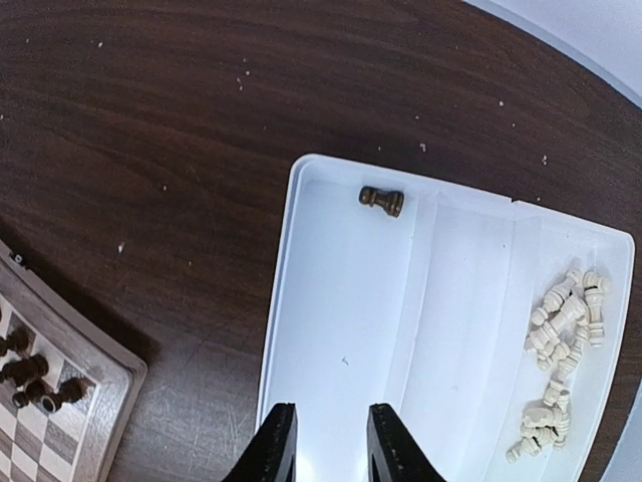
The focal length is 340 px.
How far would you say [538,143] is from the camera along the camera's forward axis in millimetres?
240

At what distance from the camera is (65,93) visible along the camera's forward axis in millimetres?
211

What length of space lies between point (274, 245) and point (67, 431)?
0.706ft

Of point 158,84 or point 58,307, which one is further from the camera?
point 158,84

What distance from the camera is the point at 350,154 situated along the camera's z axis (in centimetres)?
22.6

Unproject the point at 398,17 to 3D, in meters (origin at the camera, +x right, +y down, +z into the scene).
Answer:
(0.060, -0.181, 0.236)

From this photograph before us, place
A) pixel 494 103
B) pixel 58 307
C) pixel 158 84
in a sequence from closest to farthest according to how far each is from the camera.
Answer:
pixel 58 307 → pixel 158 84 → pixel 494 103

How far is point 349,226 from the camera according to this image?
0.219 meters

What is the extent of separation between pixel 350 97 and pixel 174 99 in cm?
12.9

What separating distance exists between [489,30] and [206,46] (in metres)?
0.243

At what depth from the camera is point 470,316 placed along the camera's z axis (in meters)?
0.223

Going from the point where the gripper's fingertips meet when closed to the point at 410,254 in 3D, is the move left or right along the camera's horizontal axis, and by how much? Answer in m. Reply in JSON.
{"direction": "right", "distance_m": 0.054}

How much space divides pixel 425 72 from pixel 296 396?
253 millimetres

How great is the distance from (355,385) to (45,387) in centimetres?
23.0

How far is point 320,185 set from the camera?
21.9 cm

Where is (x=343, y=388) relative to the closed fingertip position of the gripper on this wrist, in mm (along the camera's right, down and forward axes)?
(10, 46, 122)

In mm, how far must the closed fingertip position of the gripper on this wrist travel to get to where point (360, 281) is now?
130

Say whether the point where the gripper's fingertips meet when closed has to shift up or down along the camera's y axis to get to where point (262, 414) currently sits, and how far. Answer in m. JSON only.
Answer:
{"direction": "down", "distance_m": 0.063}

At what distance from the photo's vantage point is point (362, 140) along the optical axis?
0.227m

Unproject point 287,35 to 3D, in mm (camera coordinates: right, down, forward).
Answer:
(-29, -154, 227)

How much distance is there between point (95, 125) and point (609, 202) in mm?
453

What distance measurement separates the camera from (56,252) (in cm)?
20.5

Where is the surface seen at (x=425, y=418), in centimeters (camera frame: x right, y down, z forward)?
(7.2, 13.0, 21.7)

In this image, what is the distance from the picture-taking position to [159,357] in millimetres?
208

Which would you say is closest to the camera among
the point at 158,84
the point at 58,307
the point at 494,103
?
the point at 58,307
